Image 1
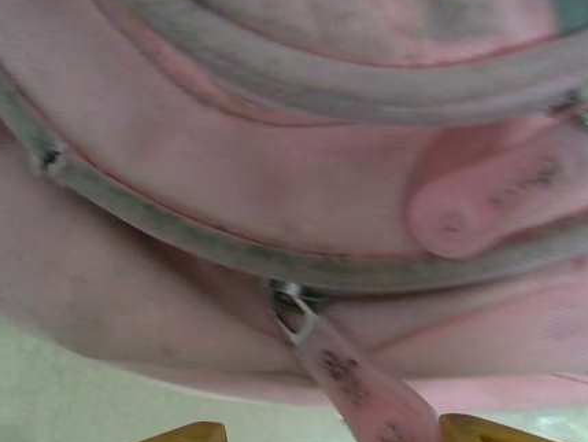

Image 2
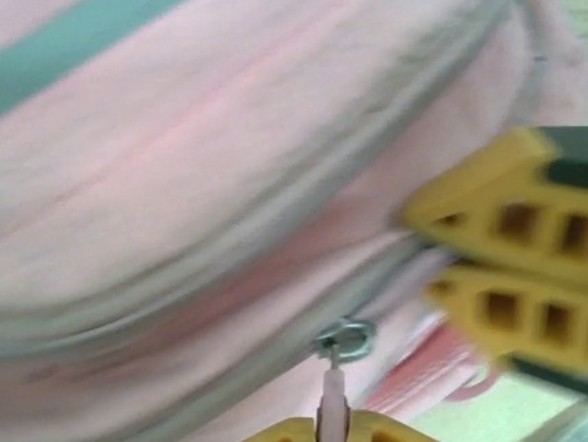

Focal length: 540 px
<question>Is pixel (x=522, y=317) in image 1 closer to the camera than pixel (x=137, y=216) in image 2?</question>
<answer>yes</answer>
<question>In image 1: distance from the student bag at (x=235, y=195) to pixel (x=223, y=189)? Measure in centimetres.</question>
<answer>0.2 cm</answer>
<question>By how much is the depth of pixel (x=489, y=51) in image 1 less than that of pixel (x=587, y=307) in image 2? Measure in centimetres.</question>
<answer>4.0 cm</answer>
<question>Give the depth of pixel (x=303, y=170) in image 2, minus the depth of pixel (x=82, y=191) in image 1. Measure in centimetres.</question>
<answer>3.8 cm</answer>
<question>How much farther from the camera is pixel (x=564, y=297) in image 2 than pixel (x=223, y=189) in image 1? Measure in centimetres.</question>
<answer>2.1 cm</answer>
